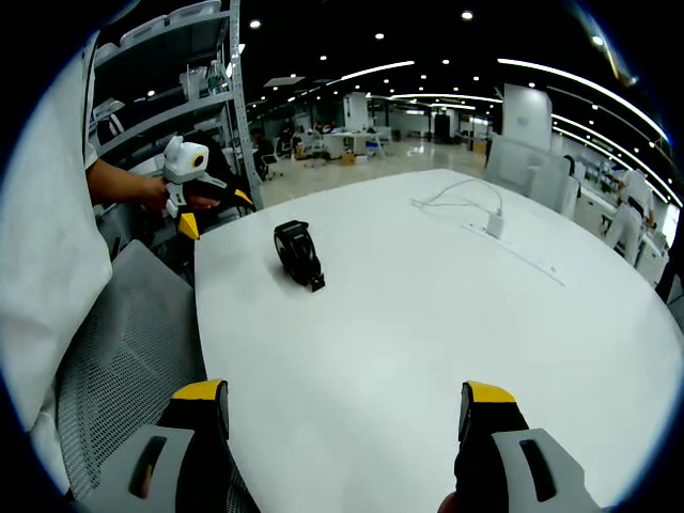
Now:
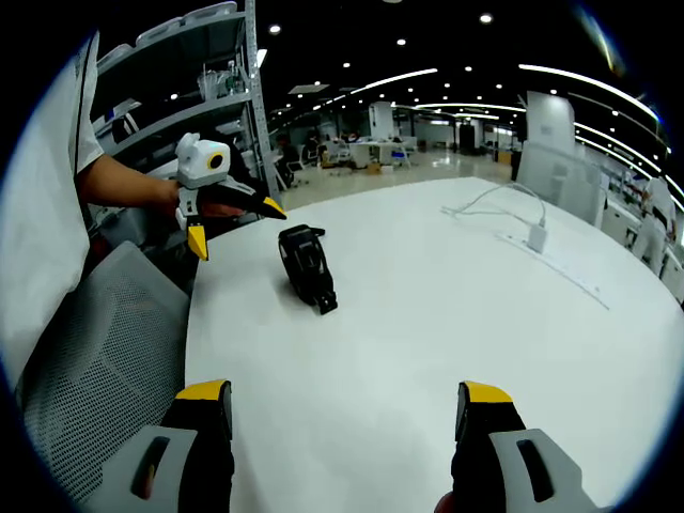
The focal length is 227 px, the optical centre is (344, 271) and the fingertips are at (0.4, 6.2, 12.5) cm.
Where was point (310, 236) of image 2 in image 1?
[301, 229]
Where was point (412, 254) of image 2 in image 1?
[385, 242]
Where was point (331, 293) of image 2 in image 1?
[319, 274]
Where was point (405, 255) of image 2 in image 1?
[379, 243]
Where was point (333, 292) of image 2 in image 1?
[321, 273]
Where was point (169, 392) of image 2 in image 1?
[187, 374]
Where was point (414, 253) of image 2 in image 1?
[387, 241]
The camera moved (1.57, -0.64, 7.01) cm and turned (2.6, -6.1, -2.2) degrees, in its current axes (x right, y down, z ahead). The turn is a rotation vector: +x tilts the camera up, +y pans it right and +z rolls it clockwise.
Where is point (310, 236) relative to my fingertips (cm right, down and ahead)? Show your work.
Match in image 1: (301, 229)
Lens distortion: small
Corrected for the turn = (301, 229) rotated by (-2.6, 6.1, 2.2) degrees = (327, 239)
Parallax in x = 327 − 310 = 17 px
Pixels from centre = 327 − 344 = -17 px
Depth = (focal length × move right − pixels from centre × move ahead) / parallax = (227 × 1.57 − (-17) × 7.01) / 17 = (356.39 − (-119.17)) / 17 = 475.56 / 17 = 28.0 cm
Right of the camera ≈ -4.3 cm
Down from the camera ≈ -4.4 cm
From the fingertips = (right, down, depth) − fingertips = (-4.3, -4.4, 28.0) − (0.4, 6.2, 12.5) = (-4.7, -10.6, 15.5) cm
Between the fingers? no
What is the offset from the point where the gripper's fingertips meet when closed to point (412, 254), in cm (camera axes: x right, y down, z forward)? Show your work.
Match in image 1: (385, 242)
Lens distortion: small
Corrected for the turn = (385, 242) rotated by (-2.6, 6.1, 2.2) degrees = (411, 254)
Parallax in x = 411 − 412 = -1 px, too small to triangulate
Depth by eye ≈ 33.9 cm
Right of the camera ≈ 10.3 cm
Down from the camera ≈ -2.6 cm
From the fingertips = (right, down, depth) − fingertips = (10.3, -2.6, 33.9) − (0.4, 6.2, 12.5) = (9.9, -8.8, 21.4) cm
Between the fingers? no
